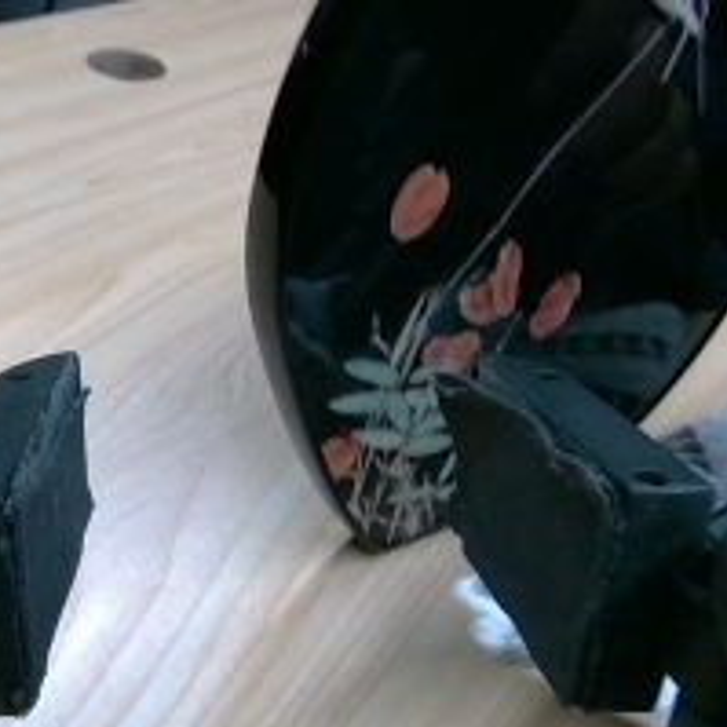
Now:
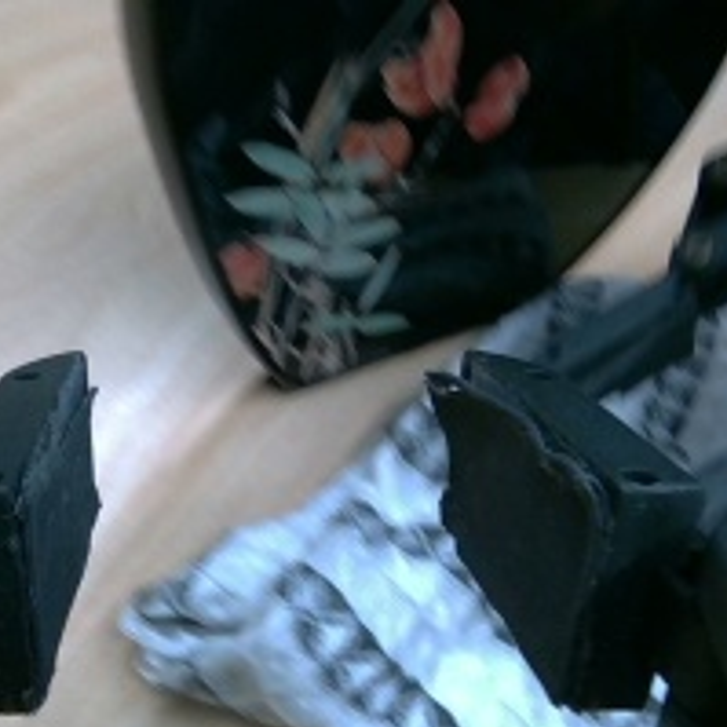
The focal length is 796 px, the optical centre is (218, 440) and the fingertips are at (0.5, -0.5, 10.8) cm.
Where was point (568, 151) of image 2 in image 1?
[613, 342]
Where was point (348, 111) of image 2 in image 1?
[430, 329]
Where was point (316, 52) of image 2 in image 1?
[405, 290]
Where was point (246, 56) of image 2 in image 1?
[353, 300]
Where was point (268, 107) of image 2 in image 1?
[367, 333]
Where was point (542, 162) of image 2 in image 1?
[591, 352]
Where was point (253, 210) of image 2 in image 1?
[349, 408]
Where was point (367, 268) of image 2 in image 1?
[445, 447]
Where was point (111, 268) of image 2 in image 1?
[211, 440]
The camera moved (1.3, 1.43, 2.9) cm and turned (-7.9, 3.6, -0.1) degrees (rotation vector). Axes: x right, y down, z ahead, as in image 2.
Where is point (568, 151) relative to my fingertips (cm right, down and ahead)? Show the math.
In image 1: (613, 342)
Lens distortion: small
Corrected for the turn = (613, 342) rotated by (7.9, -3.6, 0.1) degrees = (562, 233)
Disparity in y = 233 − 151 = 82 px
Pixels from centre = 233 − 440 = -207 px
Depth = (focal length × move down − pixels from centre × move ahead) / disparity = (796 × 1.43 − (-207) × 2.9) / 82 = (1138.28 − (-600.3)) / 82 = 1738.58 / 82 = 21.2 cm
Right of the camera = (x − centre x) × depth / focal length = (568 − 218) × 21.2 / 796 = 9.3 cm
Down from the camera = (y − centre y) × depth / focal length = (151 − 440) × 21.2 / 796 = -7.7 cm
From the fingertips = (right, down, depth) − fingertips = (9.3, -7.7, 21.2) − (0.5, -0.5, 10.8) = (8.8, -7.2, 10.4) cm
Between the fingers? no
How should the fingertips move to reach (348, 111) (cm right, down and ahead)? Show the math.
In image 1: (430, 329)
Lens distortion: small
Corrected for the turn = (430, 329) rotated by (7.9, -3.6, 0.1) degrees = (383, 217)
Disparity in y = 217 − 111 = 106 px
Pixels from centre = 217 − 440 = -223 px
Depth = (focal length × move down − pixels from centre × move ahead) / disparity = (796 × 1.43 − (-223) × 2.9) / 106 = (1138.28 − (-646.7)) / 106 = 1784.98 / 106 = 16.8 cm
Right of the camera = (x − centre x) × depth / focal length = (348 − 218) × 16.8 / 796 = 2.7 cm
Down from the camera = (y − centre y) × depth / focal length = (111 − 440) × 16.8 / 796 = -6.9 cm
From the fingertips = (right, down, depth) − fingertips = (2.7, -6.9, 16.8) − (0.5, -0.5, 10.8) = (2.2, -6.4, 6.0) cm
Between the fingers? no
